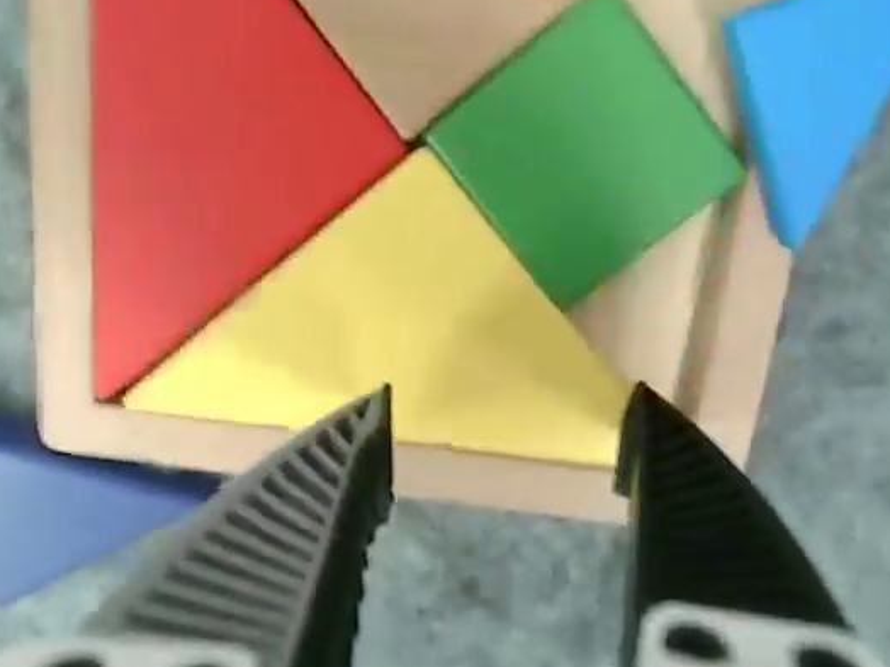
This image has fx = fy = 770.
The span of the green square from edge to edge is four centimetres.
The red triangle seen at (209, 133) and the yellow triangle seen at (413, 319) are four centimetres apart.
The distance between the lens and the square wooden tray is thirteen centimetres.
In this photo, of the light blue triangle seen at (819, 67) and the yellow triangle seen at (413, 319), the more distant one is the yellow triangle.
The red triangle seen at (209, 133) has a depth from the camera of twelve centimetres.
